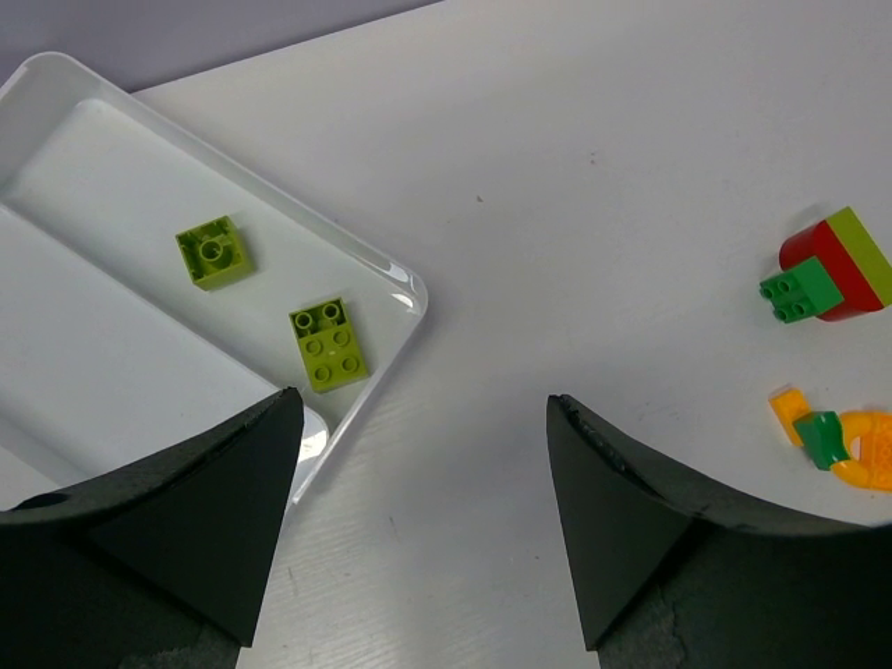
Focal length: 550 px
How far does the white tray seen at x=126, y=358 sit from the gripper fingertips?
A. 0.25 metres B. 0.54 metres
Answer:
A.
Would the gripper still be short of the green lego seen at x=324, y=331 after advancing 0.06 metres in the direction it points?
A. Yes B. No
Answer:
A.
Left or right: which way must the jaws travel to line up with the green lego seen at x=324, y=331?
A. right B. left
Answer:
B.
